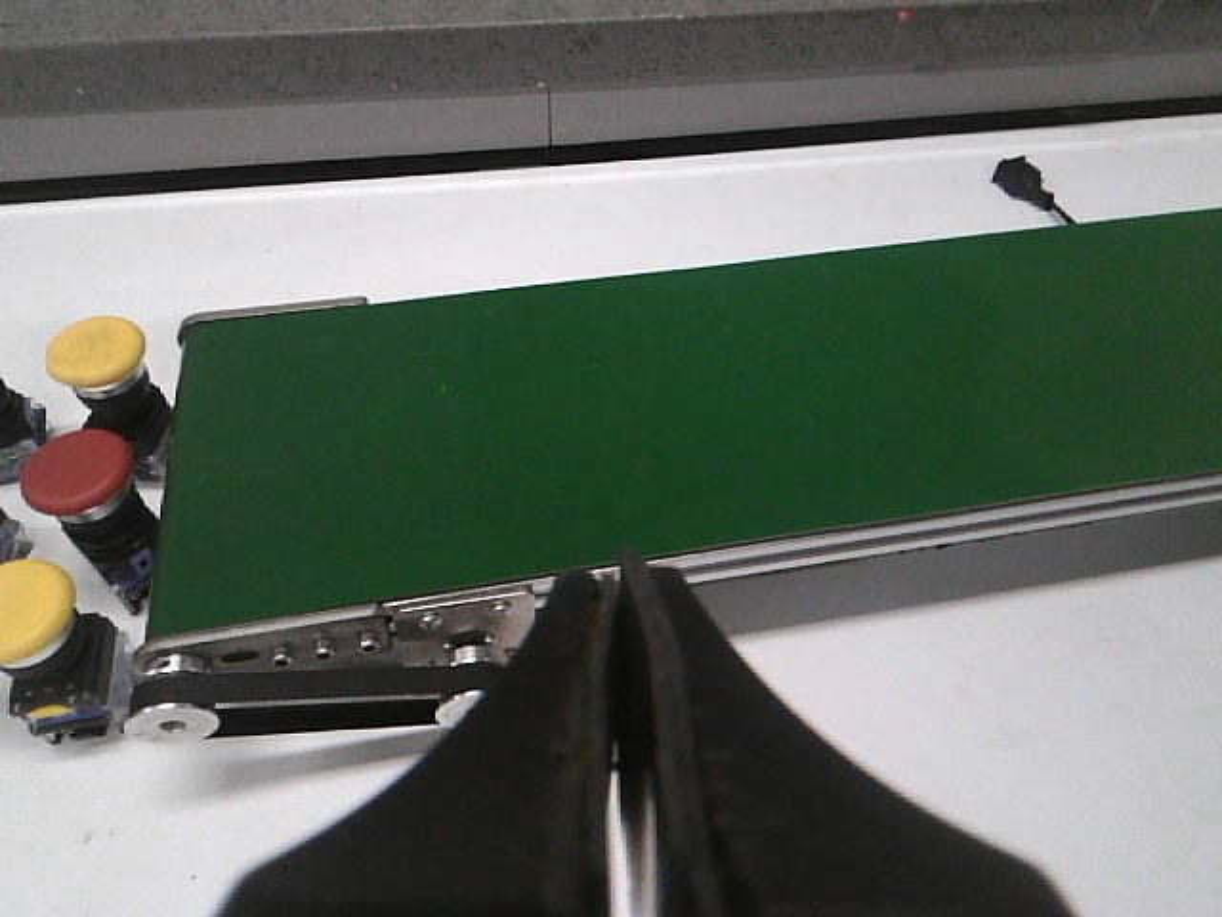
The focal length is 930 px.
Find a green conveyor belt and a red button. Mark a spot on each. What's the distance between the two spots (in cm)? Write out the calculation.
Green conveyor belt: pixel (443, 444), depth ~ 36.7 cm
Red button: pixel (83, 467), depth ~ 34.7 cm
Offset in the image plane ~ 12.9 cm
Depth offset = 36.7 - 34.7 = 2.0 cm
Distance = sqrt(offset in the image plane**2 + depth offset**2) = sqrt(12.9**2 + 2.0**2) = 13.1 cm
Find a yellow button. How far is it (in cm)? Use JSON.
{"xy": [96, 352], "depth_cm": 38.4}
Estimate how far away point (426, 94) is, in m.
0.55
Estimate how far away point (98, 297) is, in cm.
50.8
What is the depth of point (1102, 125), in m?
0.64
